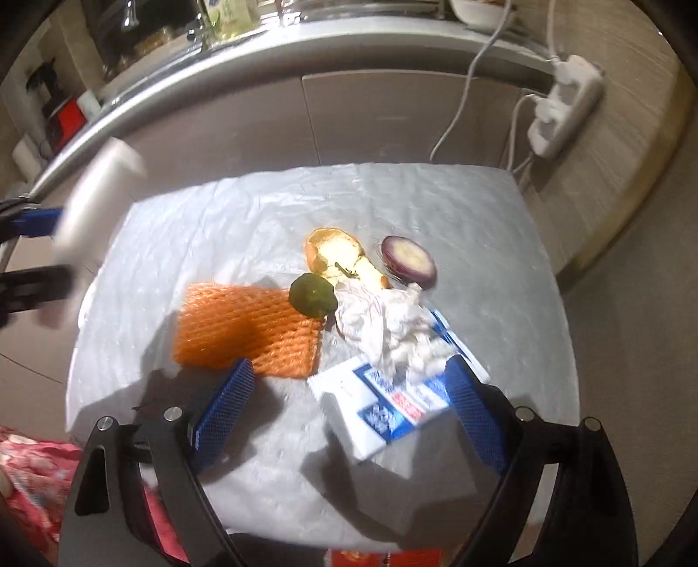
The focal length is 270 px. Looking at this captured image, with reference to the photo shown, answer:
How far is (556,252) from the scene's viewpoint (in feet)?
0.97

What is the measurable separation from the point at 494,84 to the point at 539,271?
0.832ft

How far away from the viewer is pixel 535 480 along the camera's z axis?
0.04m

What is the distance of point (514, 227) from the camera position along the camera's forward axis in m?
0.24

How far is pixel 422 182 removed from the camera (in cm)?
27.8

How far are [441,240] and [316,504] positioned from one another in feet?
0.80

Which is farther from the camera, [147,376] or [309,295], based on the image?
[147,376]

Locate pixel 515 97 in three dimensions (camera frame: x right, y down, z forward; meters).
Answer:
(0.230, -0.261, 0.248)

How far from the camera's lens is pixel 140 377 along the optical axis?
0.20 metres

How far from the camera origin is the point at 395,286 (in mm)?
220

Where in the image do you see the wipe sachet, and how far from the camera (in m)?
[384,410], 0.170 m

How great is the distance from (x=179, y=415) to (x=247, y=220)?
241mm

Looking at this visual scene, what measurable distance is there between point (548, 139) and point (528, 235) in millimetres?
150

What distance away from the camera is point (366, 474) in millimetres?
154

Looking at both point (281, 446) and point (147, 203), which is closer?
point (281, 446)

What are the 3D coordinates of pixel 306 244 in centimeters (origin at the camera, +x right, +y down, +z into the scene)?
(-3.5, -3.6, 22.3)

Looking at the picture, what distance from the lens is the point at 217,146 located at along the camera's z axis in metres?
0.35

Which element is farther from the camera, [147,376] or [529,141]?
[529,141]
